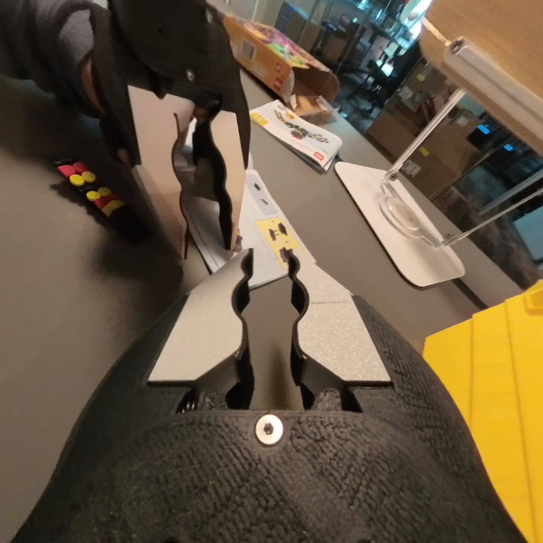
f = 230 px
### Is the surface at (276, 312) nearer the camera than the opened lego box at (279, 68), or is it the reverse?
the surface at (276, 312)

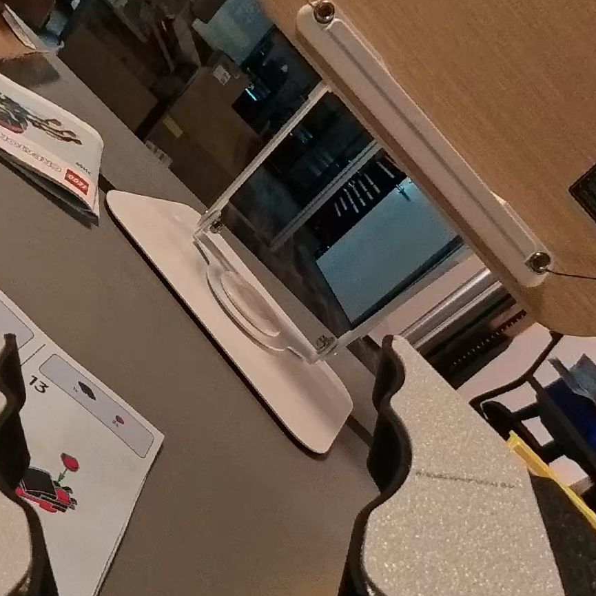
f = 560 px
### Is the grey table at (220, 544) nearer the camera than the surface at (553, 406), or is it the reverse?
the grey table at (220, 544)

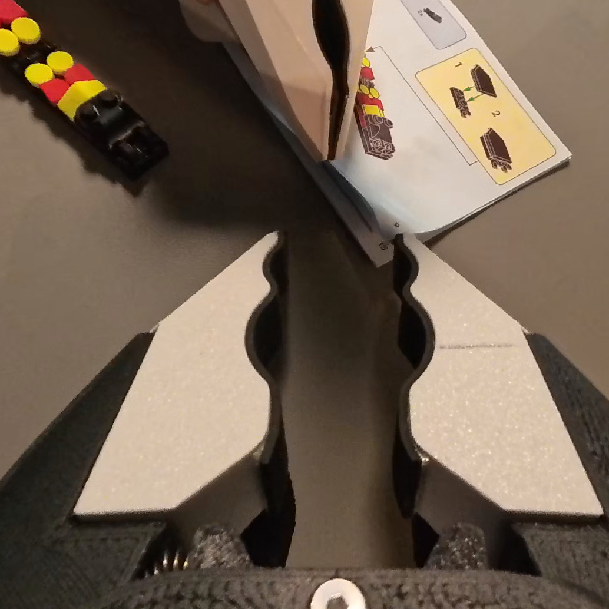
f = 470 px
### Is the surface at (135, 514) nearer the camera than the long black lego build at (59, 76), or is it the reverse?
the surface at (135, 514)

